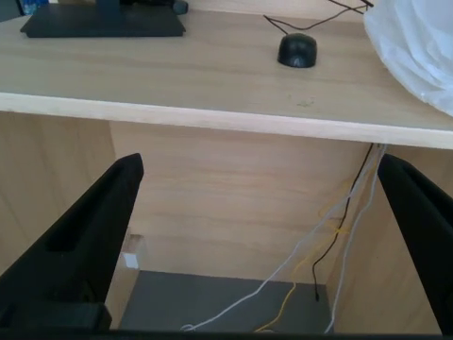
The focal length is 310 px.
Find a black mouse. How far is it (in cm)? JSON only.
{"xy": [298, 43], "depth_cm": 37.7}
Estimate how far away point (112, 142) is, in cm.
77.7
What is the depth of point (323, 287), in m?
1.061
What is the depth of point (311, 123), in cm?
27.2
